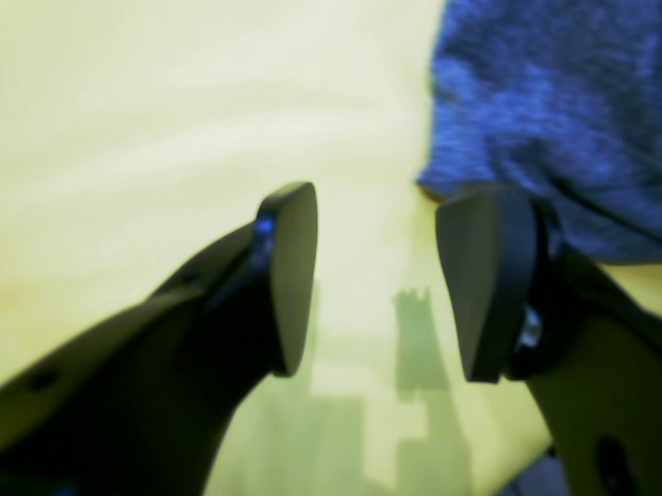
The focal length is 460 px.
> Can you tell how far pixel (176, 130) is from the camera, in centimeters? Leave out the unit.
20.2
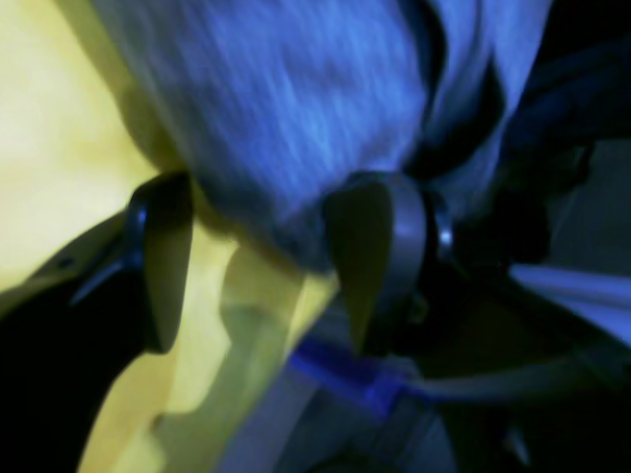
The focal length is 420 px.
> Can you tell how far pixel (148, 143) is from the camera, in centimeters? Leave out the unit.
10.6
